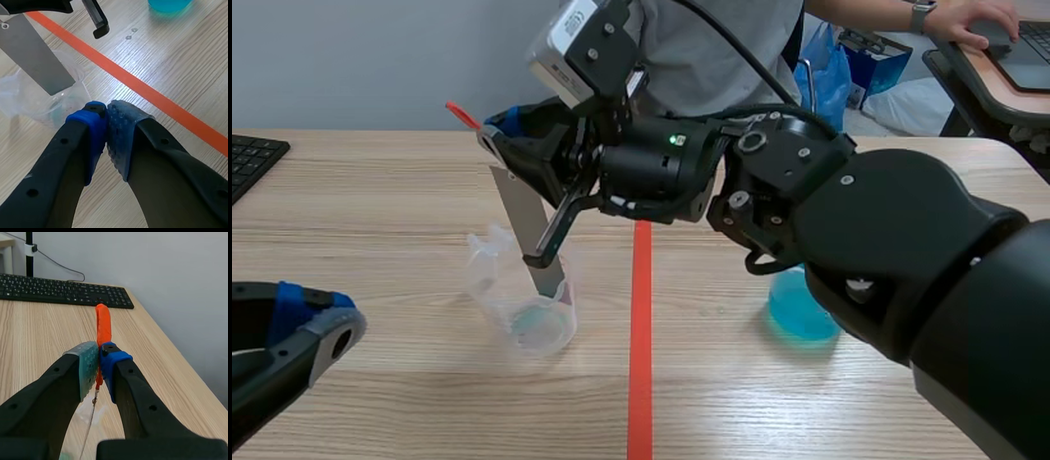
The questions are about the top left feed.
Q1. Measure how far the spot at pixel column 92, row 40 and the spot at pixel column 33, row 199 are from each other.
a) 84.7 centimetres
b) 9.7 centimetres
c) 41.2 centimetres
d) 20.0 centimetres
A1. c)

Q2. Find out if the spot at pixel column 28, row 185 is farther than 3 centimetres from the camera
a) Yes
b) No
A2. a)

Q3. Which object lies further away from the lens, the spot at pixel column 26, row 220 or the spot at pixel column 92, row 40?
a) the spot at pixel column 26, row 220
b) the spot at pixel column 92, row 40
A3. b)

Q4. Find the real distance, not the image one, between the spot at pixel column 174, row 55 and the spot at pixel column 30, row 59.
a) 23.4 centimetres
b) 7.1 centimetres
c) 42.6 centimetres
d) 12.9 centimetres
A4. a)

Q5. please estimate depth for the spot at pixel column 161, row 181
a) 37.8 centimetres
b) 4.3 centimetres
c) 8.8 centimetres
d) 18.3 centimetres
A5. c)

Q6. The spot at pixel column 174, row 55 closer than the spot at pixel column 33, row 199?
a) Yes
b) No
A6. b)

